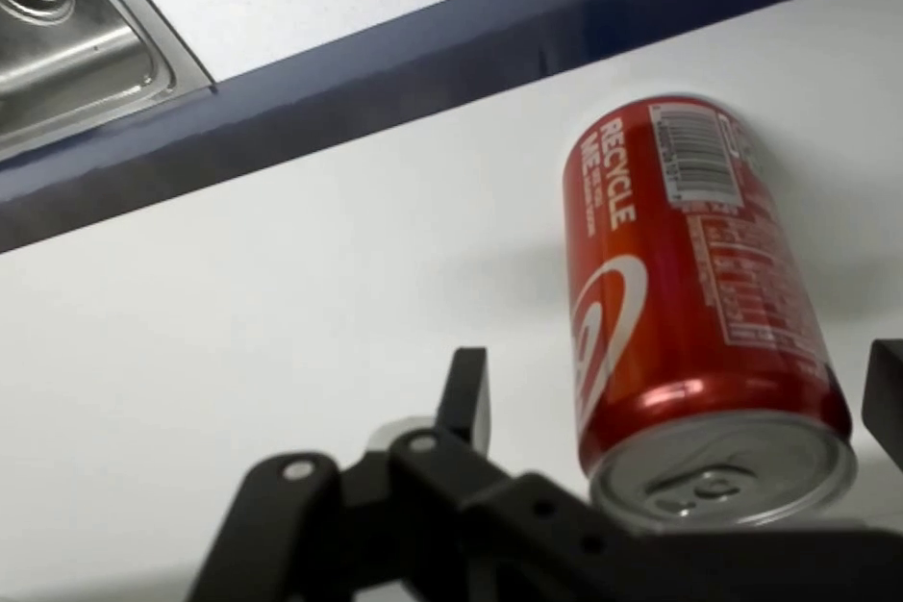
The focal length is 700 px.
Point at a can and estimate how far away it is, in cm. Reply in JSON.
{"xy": [712, 403], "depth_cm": 12.6}
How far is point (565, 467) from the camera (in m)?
0.337
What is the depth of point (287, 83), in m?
0.234
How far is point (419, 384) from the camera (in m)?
0.284
